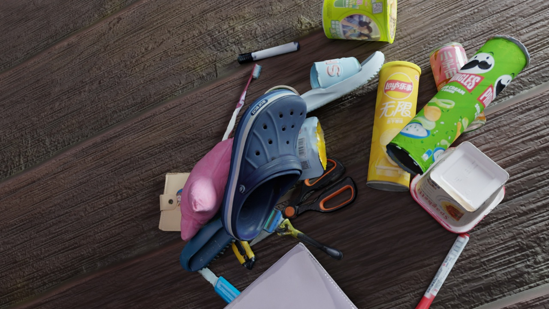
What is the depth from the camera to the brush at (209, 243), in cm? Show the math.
Edges: (182, 267), (224, 229)
True size parallel to the image plane ≈ 10.0 cm
Apparent size = sqrt((224 - 182)^2 + (267 - 229)^2) = 57 px
Focal length ≈ 390 px
Distance = focal length * true size / apparent size = 390 * 10.0 / 57 = 68.4 cm
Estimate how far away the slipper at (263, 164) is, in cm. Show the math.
Edges: (279, 88), (252, 240)
True size parallel to the image plane ≈ 23.9 cm
Apparent size = sqrt((279 - 252)^2 + (240 - 88)^2) = 154 px
Distance = focal length * true size / apparent size = 390 * 23.9 / 154 = 60.5 cm
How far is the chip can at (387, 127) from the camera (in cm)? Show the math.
Edges: (401, 60), (388, 191)
True size parallel to the image plane ≈ 22.3 cm
Apparent size = sqrt((401 - 388)^2 + (191 - 60)^2) = 132 px
Distance = focal length * true size / apparent size = 390 * 22.3 / 132 = 65.9 cm
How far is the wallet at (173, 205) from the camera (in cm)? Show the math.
Edges: (176, 172), (167, 231)
True size parallel to the image plane ≈ 11.6 cm
Apparent size = sqrt((176 - 167)^2 + (231 - 172)^2) = 60 px
Distance = focal length * true size / apparent size = 390 * 11.6 / 60 = 75.4 cm
